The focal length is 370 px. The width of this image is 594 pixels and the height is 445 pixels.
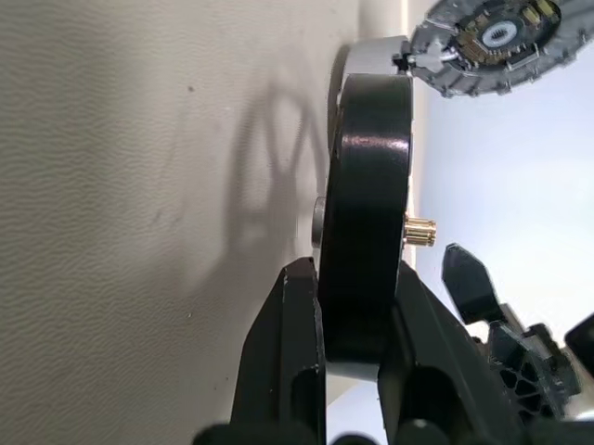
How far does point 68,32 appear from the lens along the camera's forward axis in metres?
0.070

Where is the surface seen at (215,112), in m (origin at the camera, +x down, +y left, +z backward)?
(-0.036, 0.026, -0.117)

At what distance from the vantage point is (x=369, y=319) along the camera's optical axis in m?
0.072

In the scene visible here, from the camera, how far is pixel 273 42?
14.5 cm

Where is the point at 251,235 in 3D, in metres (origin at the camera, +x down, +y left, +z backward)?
(0.004, 0.018, -0.148)

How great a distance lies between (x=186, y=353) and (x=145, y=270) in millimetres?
35

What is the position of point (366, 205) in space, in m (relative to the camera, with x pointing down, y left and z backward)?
(-0.004, -0.013, -0.070)

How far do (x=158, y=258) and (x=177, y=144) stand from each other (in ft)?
0.105

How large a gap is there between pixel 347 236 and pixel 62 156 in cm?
5.8

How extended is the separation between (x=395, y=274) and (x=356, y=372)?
24 millimetres

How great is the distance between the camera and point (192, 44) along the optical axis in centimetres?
10.2

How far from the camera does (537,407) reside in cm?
18.5

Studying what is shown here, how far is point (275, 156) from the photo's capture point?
160 mm

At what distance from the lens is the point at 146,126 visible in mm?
91

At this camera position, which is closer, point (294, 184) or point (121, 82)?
point (121, 82)

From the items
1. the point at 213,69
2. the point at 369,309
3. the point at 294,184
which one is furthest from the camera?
the point at 294,184

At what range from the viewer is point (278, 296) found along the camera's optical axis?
0.078m

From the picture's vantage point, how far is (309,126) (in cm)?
19.0

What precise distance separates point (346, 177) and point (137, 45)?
5.9cm

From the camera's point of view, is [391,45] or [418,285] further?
[391,45]

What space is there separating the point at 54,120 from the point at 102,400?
0.065m

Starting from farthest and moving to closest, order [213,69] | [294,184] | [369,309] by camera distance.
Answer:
[294,184] → [213,69] → [369,309]
